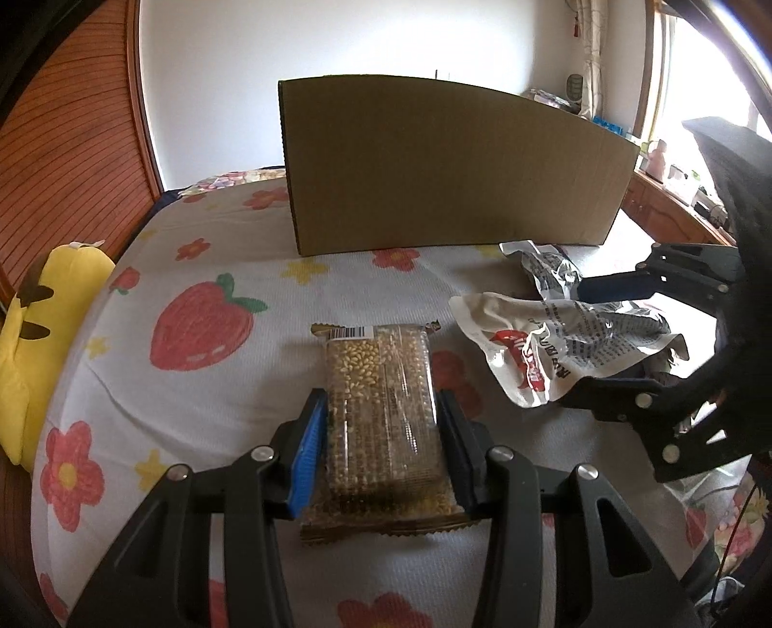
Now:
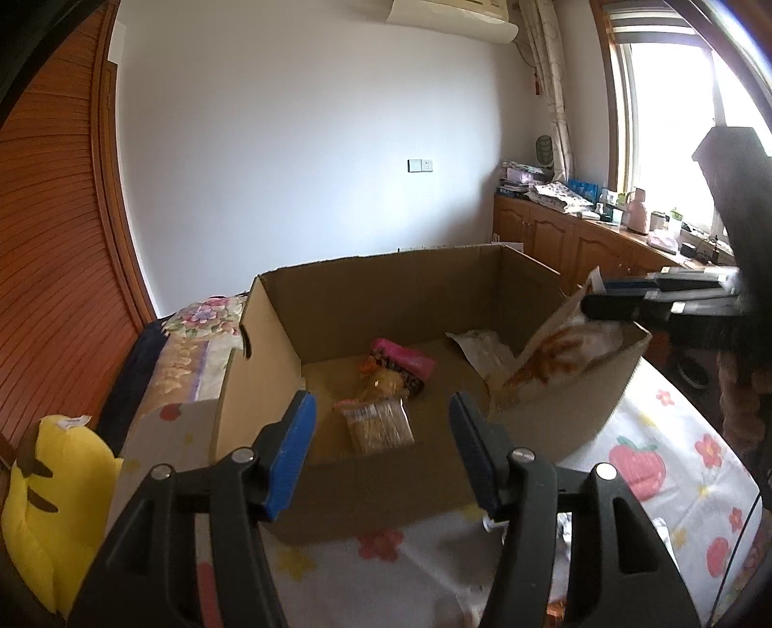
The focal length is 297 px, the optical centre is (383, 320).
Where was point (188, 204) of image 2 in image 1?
[209, 96]
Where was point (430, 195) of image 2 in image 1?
hidden
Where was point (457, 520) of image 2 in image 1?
[472, 252]
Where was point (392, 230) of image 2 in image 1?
hidden
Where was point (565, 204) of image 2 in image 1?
hidden
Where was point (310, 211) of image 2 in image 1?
hidden
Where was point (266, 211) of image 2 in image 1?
hidden
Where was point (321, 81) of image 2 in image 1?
out of view
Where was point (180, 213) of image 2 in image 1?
[200, 104]
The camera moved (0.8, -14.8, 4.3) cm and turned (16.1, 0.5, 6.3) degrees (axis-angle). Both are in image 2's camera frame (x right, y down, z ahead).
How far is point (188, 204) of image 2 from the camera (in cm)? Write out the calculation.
Same point in image 1: (209, 96)
Lens distortion: too large to triangulate
Depth ≈ 142.3 cm
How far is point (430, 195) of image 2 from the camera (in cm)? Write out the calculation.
Same point in image 1: hidden, so can't triangulate
Depth ≈ 182.5 cm
